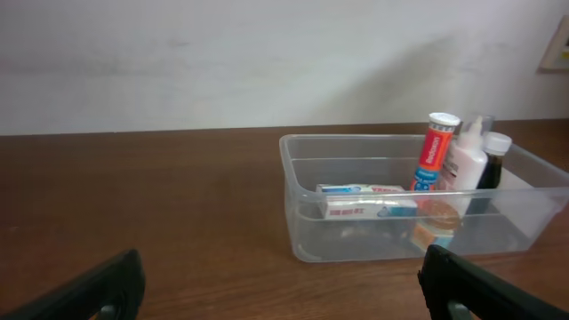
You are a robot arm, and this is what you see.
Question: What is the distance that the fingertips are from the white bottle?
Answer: The fingertips are 34.3 centimetres from the white bottle.

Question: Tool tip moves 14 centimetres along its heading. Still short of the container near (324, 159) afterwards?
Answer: Yes

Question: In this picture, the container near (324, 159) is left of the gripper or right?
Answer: Right, that's it.

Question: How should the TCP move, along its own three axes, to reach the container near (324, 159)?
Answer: Move 5.3 centimetres right, 9.6 centimetres down and 27.5 centimetres forward.

